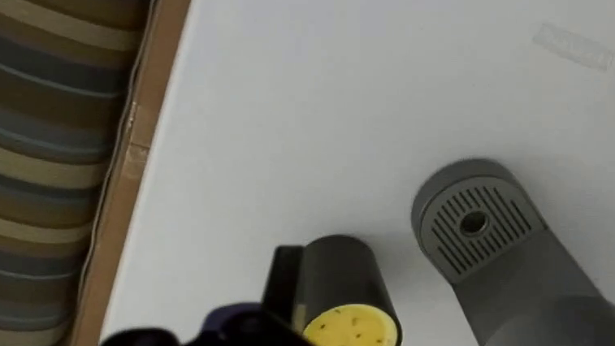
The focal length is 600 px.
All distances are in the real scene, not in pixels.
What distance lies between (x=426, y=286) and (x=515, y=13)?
283mm

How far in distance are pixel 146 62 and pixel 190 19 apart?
0.216 feet

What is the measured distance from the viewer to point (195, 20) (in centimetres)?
46.8

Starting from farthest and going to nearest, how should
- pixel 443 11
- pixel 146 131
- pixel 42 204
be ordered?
pixel 42 204 > pixel 146 131 > pixel 443 11

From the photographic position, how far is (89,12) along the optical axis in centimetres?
52.1

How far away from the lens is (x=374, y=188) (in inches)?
21.54

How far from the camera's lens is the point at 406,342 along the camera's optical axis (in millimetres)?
640

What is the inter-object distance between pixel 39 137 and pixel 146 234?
5.02 inches

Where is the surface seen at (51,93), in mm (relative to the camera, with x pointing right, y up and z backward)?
(-221, 68, -546)

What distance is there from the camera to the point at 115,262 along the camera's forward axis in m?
0.575

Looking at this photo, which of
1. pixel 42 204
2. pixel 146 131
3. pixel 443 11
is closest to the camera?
pixel 443 11

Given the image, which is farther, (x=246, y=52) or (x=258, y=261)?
(x=258, y=261)

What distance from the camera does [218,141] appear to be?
0.515 metres

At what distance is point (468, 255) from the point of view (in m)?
0.555

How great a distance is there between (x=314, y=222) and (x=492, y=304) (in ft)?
0.589

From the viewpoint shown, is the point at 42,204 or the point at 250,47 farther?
the point at 42,204

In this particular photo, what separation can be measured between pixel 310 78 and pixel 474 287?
25.0 cm

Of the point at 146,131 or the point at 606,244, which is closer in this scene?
the point at 146,131

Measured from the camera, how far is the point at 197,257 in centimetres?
56.9

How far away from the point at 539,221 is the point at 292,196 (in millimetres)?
233

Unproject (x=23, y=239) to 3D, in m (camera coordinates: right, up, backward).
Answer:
(-0.272, -0.065, -0.598)

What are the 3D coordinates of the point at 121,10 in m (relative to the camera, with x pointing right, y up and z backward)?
(-0.155, 0.136, -0.526)

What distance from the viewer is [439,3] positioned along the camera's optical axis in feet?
1.548
